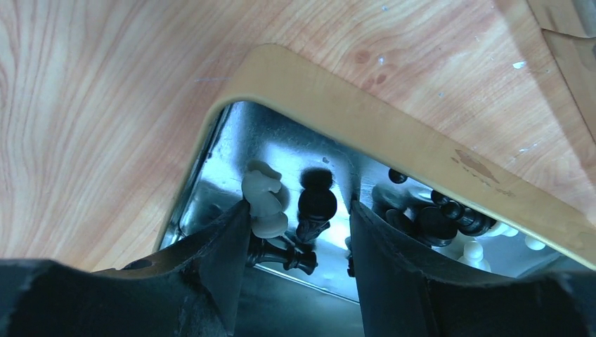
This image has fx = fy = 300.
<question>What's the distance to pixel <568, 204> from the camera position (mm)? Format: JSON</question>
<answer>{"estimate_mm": 148}</answer>
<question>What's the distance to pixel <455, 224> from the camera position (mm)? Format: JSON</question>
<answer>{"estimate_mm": 138}</answer>
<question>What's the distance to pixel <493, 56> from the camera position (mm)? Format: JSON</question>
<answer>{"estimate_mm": 110}</answer>
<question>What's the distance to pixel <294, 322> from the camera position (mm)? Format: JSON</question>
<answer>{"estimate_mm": 212}</answer>
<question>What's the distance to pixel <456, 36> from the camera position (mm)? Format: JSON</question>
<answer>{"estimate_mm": 107}</answer>
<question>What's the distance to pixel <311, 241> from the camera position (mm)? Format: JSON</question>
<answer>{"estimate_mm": 165}</answer>
